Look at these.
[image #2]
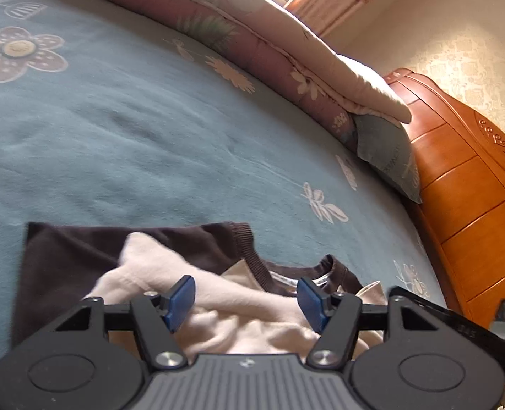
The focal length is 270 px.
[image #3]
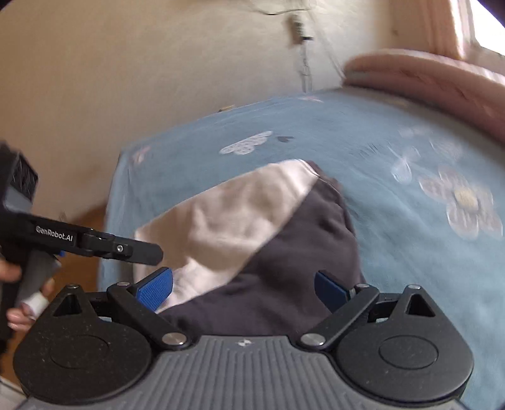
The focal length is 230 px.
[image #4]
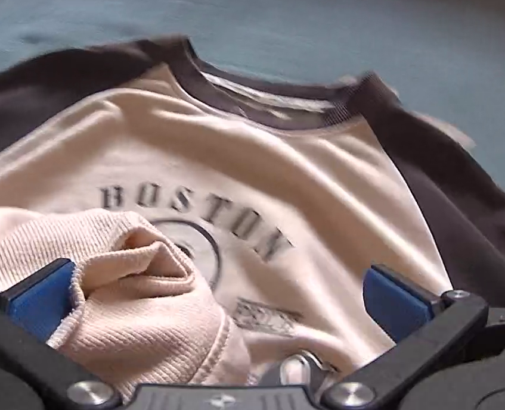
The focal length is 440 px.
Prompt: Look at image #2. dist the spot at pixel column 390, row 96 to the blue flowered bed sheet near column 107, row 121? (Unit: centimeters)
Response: I get 98.6cm.

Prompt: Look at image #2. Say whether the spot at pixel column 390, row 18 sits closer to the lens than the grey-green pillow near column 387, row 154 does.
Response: no

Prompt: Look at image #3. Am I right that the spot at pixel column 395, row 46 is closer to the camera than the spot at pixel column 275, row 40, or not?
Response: no

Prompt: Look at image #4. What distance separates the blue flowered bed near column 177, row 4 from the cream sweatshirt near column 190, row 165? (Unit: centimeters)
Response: approx 22.7cm

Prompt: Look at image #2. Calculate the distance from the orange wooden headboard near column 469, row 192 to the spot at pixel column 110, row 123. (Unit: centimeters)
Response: Roughly 120.0cm.

